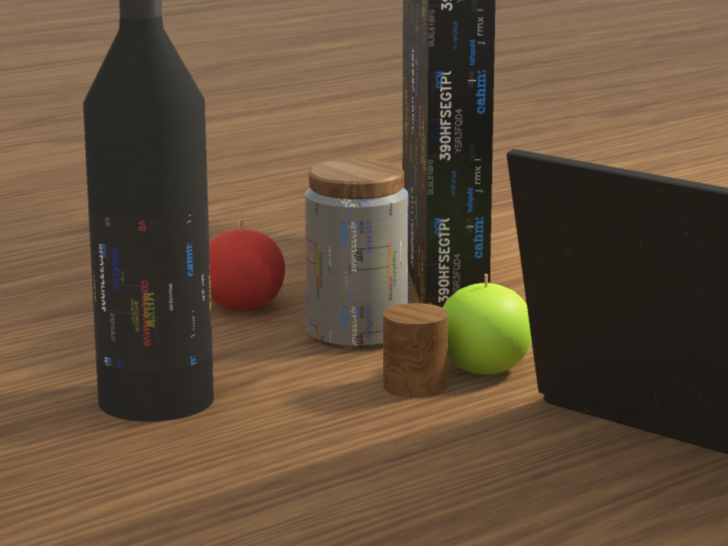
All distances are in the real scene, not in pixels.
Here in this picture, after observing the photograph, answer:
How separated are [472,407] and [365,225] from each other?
7.17 inches

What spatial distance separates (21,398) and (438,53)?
44.1cm

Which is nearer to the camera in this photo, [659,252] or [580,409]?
[659,252]

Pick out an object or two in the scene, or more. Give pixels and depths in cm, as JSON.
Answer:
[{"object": "jar", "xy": [354, 250], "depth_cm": 145.9}, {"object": "bottle", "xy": [148, 226], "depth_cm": 129.8}]

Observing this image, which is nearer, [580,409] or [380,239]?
[580,409]

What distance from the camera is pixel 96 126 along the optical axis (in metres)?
1.29

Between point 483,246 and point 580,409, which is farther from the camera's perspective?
point 483,246

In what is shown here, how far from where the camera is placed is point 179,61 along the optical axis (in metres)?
1.30

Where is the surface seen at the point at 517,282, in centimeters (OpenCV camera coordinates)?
(14.1, 0.9, 166.1)

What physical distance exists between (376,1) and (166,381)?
1970 millimetres

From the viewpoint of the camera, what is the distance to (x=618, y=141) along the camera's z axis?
7.186 ft

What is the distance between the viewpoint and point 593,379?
1.33 metres

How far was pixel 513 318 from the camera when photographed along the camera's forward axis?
1.40 meters

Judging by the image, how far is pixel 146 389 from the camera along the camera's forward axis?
133.5cm

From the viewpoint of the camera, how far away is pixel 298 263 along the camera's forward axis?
1.72 meters

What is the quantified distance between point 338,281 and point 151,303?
204mm

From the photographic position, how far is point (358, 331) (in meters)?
1.48

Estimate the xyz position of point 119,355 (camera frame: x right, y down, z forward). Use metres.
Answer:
(-0.180, 0.061, 1.333)
